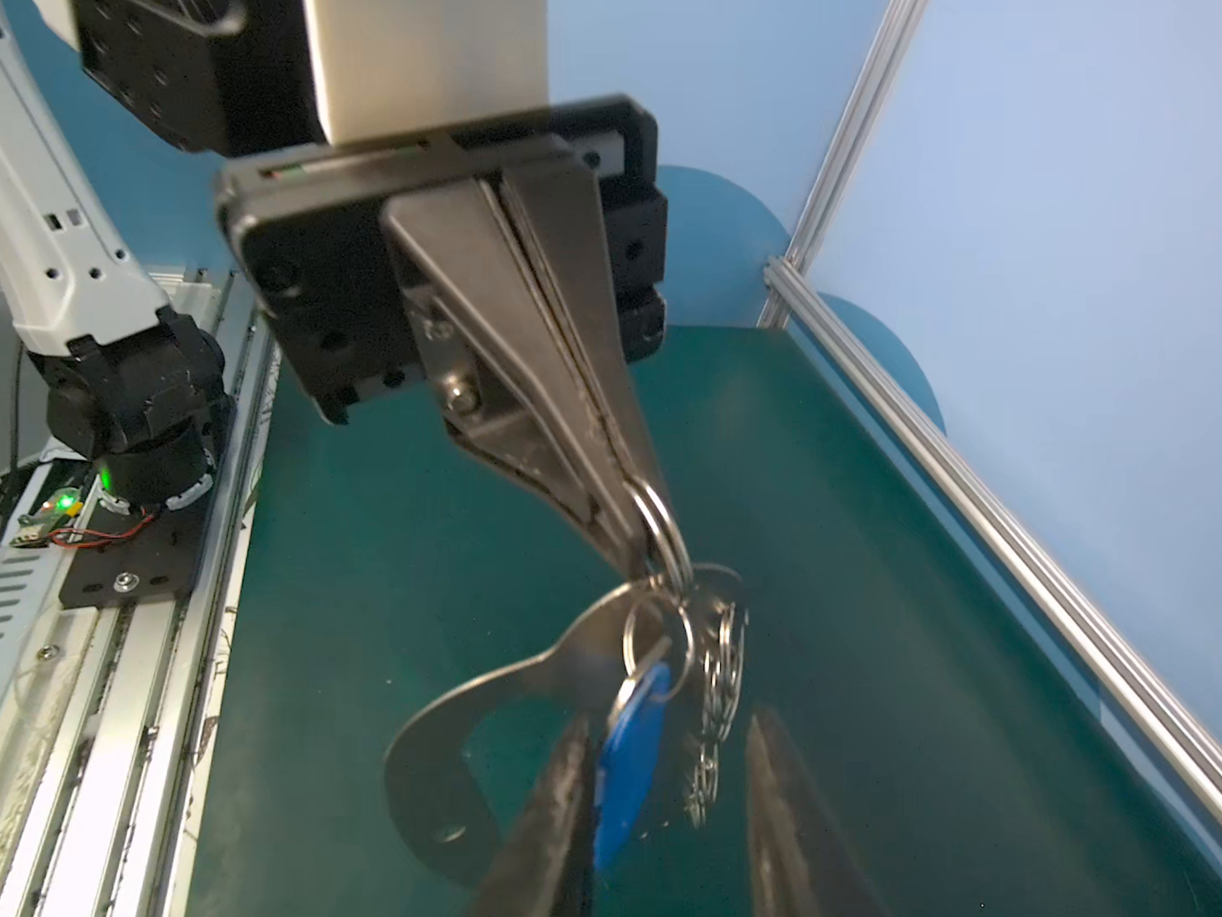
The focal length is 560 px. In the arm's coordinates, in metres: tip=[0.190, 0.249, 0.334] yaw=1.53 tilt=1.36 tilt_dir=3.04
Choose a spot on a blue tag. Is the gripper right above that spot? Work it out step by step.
Blue tag: pixel (626, 765)
Spot straight below the gripper: (645, 752)
Gap right in the picture ≈ -0.003 m
Gap up in the picture ≈ -0.002 m
Picture right, in the arm's axes = (cos(yaw), sin(yaw)) = (cos(1.53), sin(1.53)) = (0.041, 0.999)
Picture up, in the arm's axes = (-sin(yaw), cos(yaw)) = (-0.999, 0.041)
Move = gap right × picture right + gap up × picture up = -0.003 × (0.041, 0.999) + (-0.002) × (-0.999, 0.041) = (0.002, -0.003) m
Target = tip + move = (0.190, 0.249) + (0.002, -0.003) = (0.192, 0.246) m
Distance to move = √(0.002² + (-0.003)²) = 0.004 m
Lined up (within 0.02 m)? 0.004 < 0.02, so yes
